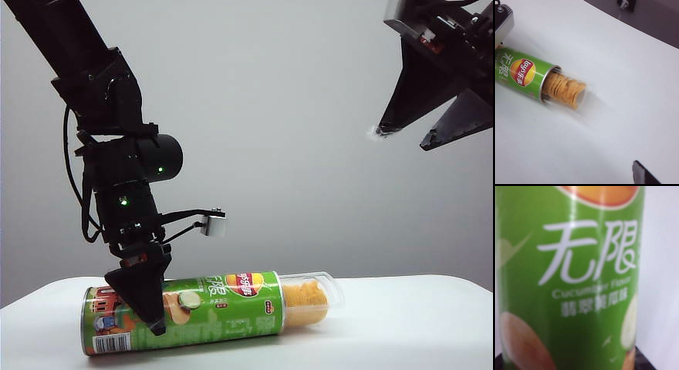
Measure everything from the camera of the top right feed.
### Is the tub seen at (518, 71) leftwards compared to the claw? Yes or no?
yes

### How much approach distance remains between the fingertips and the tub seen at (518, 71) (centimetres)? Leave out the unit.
21.2

